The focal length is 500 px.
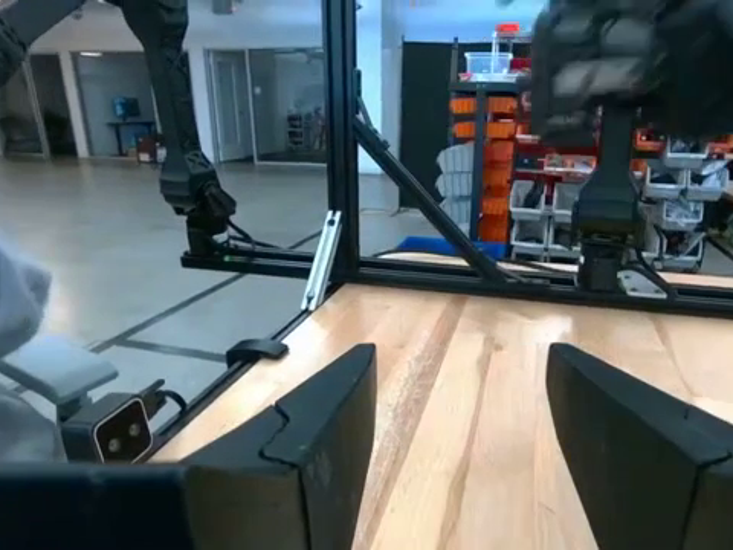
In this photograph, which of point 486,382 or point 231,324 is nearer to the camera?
point 486,382

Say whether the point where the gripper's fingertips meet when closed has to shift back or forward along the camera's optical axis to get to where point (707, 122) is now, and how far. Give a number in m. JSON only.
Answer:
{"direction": "forward", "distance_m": 0.089}

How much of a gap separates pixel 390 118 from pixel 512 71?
2.497 metres

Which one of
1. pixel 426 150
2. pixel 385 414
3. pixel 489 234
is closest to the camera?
pixel 385 414

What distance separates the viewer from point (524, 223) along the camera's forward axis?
7.566 ft

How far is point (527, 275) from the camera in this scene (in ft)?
2.322

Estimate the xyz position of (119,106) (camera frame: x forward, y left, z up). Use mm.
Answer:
(5264, 2493, 1718)

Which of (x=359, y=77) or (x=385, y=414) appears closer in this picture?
(x=385, y=414)

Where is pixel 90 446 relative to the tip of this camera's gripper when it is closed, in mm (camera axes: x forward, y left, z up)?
(229, 199, -93)

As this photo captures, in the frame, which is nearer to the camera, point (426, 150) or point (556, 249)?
point (556, 249)

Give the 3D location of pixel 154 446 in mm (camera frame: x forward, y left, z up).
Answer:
(388, 159, -130)

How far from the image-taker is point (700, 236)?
1984 mm

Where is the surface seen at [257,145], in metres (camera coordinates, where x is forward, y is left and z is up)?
(5.322, 1.131, 1.354)

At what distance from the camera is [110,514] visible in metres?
0.038

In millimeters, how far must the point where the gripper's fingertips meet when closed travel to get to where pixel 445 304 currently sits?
556

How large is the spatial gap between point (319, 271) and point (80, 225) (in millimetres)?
4279

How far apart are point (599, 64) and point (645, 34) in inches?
0.83

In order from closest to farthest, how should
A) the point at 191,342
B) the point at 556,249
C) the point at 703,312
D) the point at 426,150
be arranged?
the point at 703,312 < the point at 556,249 < the point at 191,342 < the point at 426,150

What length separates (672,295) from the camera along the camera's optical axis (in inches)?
23.97

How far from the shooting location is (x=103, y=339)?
244.4 centimetres

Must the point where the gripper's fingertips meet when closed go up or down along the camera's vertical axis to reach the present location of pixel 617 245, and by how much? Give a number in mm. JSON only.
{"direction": "up", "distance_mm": 58}

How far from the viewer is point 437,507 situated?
0.323 meters

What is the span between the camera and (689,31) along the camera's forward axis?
0.188 metres

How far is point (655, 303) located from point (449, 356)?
307 millimetres

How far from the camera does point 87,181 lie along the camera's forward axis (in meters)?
5.421

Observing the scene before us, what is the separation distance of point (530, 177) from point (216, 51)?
3.943m

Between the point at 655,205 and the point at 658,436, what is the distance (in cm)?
233.8
